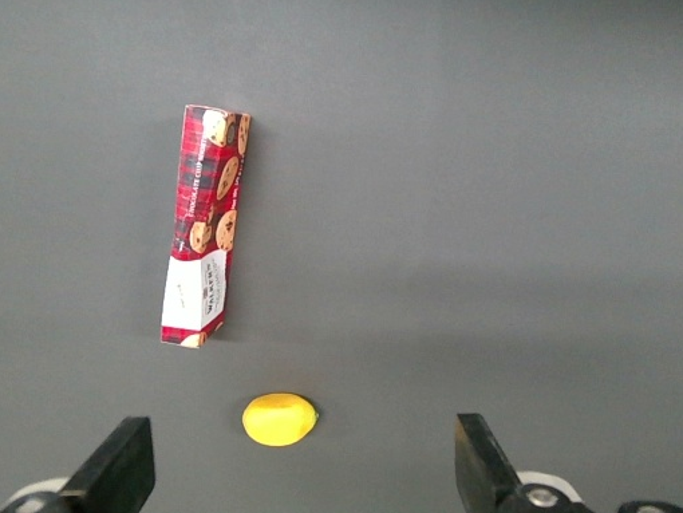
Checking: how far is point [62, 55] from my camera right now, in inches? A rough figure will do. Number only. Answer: 20
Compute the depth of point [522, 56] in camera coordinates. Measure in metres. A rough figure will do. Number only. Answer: 0.53
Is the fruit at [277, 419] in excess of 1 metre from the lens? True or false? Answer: False.
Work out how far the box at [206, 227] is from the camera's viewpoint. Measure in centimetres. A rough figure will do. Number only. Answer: 50
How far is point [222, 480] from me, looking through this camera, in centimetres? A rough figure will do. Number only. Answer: 63
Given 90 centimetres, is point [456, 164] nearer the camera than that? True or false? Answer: True.
